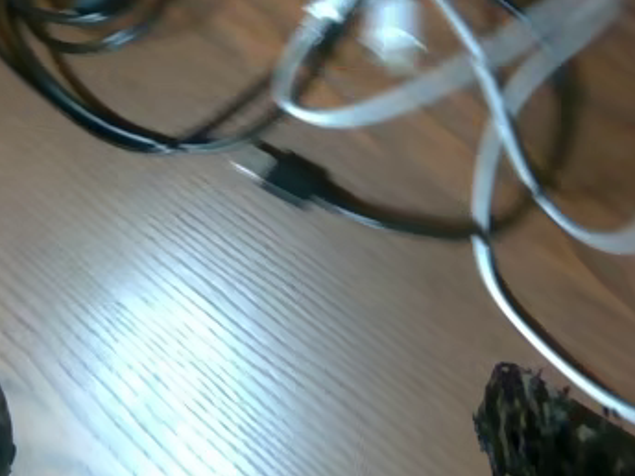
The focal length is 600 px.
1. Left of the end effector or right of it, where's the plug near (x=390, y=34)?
right
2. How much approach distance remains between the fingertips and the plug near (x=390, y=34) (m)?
roughly 0.158 meters
